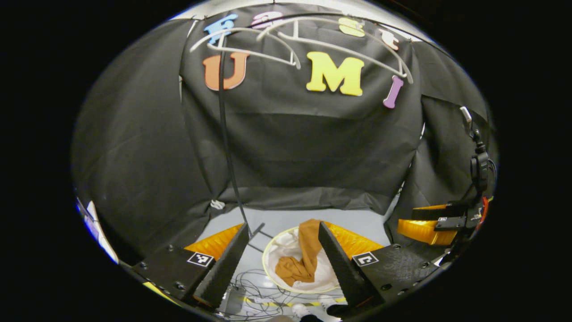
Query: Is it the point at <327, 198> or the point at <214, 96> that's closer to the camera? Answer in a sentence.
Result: Comparing how far the point at <327, 198> and the point at <214, 96> are from the camera, the nearer is the point at <214, 96>.
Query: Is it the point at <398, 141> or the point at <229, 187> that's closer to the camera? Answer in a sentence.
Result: Comparing how far the point at <398, 141> and the point at <229, 187> are from the camera, the nearer is the point at <398, 141>.
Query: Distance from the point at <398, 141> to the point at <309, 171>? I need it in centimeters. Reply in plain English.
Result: Straight-line distance, the point at <309, 171> to the point at <398, 141>: 68.3 cm.
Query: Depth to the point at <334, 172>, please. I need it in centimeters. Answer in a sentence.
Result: Looking through the camera, the point at <334, 172> is about 94.5 cm away.
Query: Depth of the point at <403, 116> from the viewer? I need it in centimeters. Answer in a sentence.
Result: The estimated depth of the point at <403, 116> from the camera is 66.0 cm.
